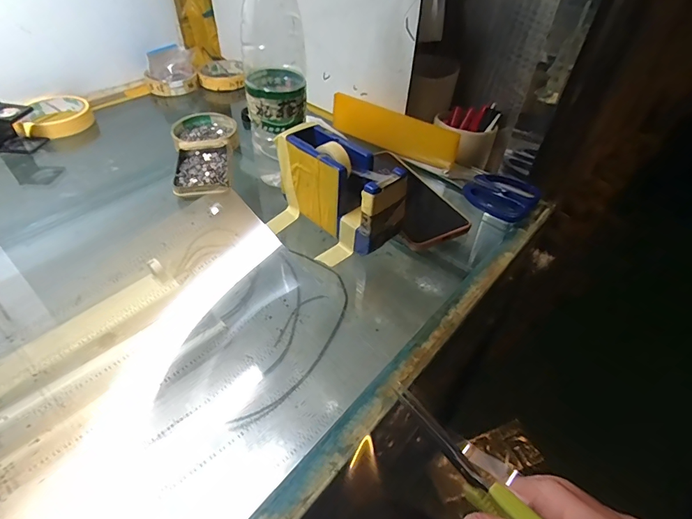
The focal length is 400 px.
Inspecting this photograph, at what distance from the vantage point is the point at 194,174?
18.36 inches

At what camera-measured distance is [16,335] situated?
31.6cm

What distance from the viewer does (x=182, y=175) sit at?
46.1cm

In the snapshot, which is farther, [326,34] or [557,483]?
[326,34]

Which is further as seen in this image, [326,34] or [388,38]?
[326,34]

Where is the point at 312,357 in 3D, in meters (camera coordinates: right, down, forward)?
(-0.041, 0.120, 0.489)

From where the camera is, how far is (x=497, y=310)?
1.353m

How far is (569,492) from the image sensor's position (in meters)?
0.245

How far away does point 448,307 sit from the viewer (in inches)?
13.75

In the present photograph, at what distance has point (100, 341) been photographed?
1.581 feet

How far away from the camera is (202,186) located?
443 millimetres

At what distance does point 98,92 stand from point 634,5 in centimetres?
73.8

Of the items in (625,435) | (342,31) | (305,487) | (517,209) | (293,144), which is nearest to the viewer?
(305,487)

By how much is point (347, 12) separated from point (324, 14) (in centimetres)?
4.1

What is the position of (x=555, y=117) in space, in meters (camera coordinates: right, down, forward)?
(0.264, -0.179, 0.502)

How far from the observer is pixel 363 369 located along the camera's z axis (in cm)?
48.8

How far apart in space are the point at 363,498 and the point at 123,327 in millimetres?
365

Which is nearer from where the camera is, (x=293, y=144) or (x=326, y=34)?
(x=293, y=144)

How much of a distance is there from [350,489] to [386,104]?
50.0 cm

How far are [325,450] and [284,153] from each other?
0.273 metres

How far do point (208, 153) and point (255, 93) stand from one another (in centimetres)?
14.3

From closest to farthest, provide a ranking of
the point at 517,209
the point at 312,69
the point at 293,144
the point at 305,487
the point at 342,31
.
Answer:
the point at 305,487 < the point at 293,144 < the point at 517,209 < the point at 342,31 < the point at 312,69

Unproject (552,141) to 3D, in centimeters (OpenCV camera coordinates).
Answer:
(28.1, -16.1, 54.3)
